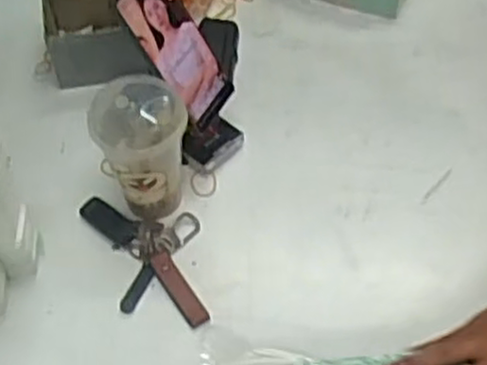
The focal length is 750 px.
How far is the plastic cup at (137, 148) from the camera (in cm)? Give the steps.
Opposite edges: (137, 75), (138, 220)
Actual size ≈ 14.1 cm
Size in pixels = √((138 − 137)² + (220 − 75)²) = 145 px
Distance = focal length × actual size / size in pixels = 750 × 14.1 / 145 = 72.9 cm
